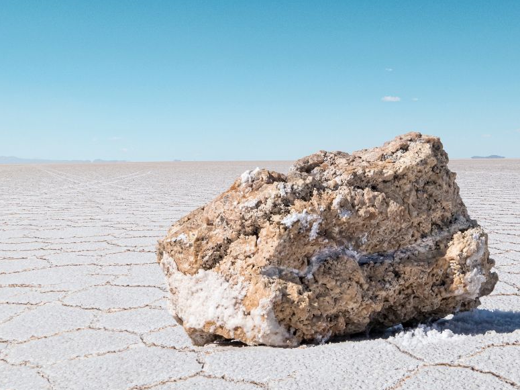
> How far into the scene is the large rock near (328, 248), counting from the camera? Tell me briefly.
Maybe 2.43 metres.
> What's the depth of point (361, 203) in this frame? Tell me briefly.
Around 2.45 metres.
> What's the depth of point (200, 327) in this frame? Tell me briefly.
Around 2.44 metres.
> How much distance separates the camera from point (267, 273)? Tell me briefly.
About 2.35 metres.
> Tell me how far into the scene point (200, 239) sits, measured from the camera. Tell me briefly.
The camera is 2.48 metres from point (200, 239).
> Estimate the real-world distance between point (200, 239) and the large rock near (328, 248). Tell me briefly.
I'd say 0.49 metres.
